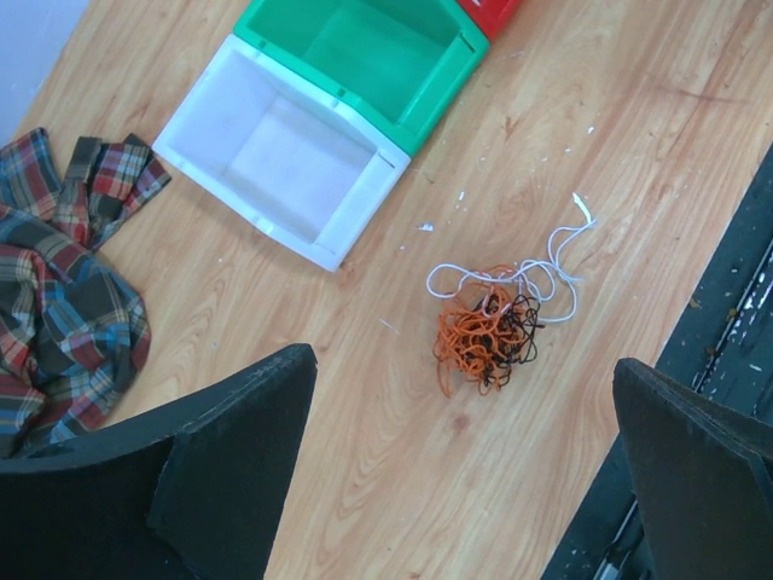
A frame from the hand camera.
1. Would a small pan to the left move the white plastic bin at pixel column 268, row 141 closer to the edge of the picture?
no
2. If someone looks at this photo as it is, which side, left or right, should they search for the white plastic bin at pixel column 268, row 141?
left
